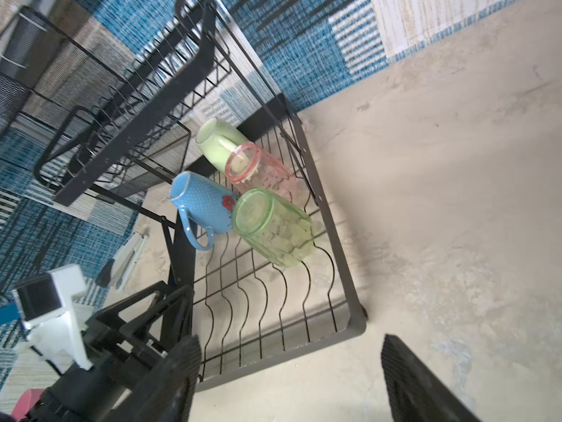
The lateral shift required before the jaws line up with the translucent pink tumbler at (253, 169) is 5.4cm to the left.
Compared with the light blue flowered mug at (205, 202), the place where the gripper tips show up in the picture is lower.
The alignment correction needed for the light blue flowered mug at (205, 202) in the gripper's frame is 14.4cm to the left and 8.0cm down.
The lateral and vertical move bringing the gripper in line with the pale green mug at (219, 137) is 12.4cm to the left and 0.8cm up.
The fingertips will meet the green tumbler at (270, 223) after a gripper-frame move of 2.5cm to the left, 5.2cm down and 19.1cm forward.
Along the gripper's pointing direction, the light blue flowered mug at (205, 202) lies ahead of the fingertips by 31.0cm.
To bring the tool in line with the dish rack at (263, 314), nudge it left.
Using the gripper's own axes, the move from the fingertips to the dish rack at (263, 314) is 4.0cm to the left, 19.1cm down and 19.3cm forward.
